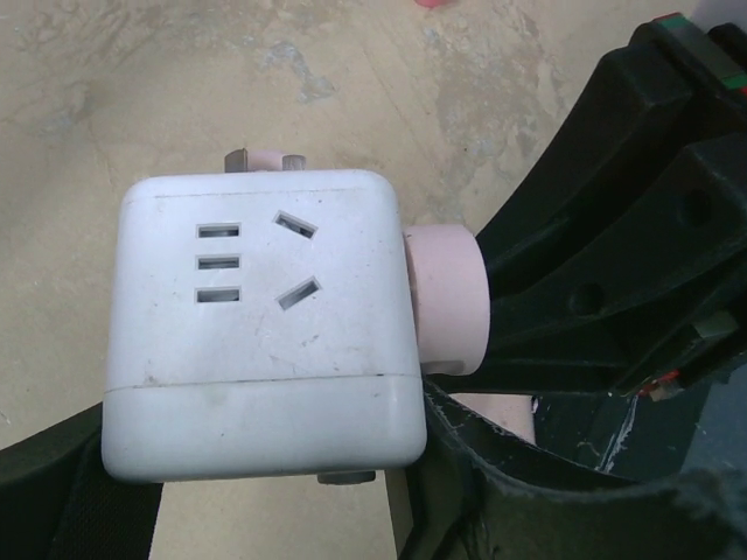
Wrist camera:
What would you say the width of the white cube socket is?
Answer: 5.7 centimeters wide.
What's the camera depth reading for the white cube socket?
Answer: Approximately 8.9 centimeters.
